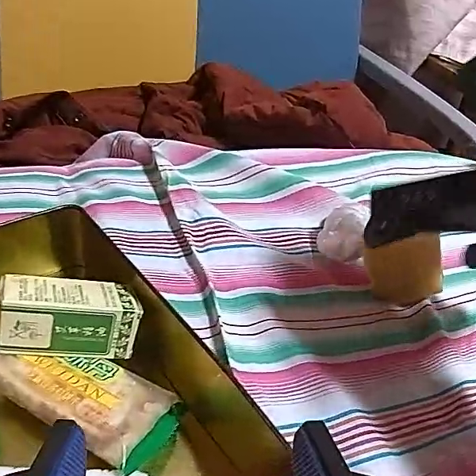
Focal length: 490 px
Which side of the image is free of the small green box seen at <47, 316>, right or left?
right

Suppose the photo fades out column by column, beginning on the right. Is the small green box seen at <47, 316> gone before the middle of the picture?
no

